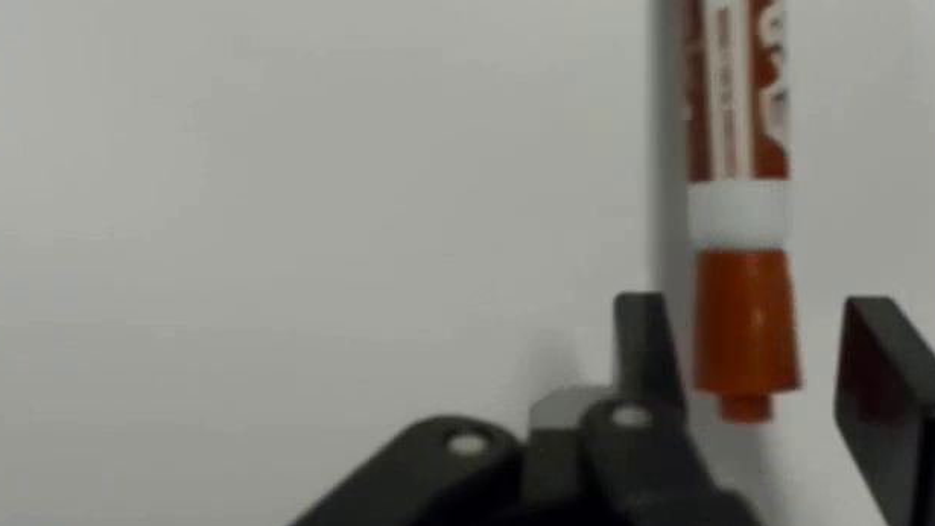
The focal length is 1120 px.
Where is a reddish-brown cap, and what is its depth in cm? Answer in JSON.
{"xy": [745, 312], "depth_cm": 17.8}
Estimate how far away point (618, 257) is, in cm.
20.5
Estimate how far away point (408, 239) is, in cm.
20.2
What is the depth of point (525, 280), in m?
0.20
